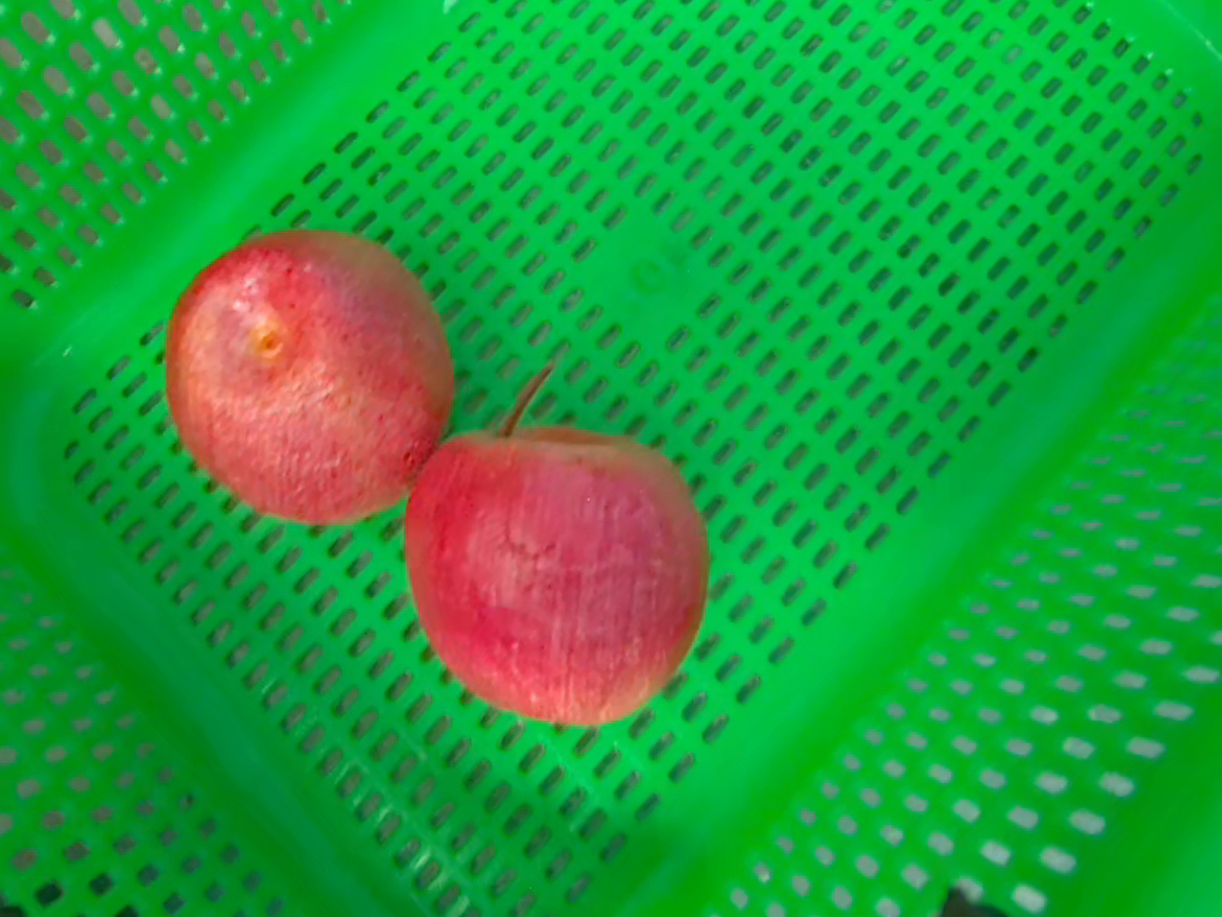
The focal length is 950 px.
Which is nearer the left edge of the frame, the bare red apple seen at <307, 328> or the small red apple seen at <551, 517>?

The bare red apple

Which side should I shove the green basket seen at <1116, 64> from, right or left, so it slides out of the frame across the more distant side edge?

Right

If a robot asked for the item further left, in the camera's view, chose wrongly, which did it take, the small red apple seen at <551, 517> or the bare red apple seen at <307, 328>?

The small red apple

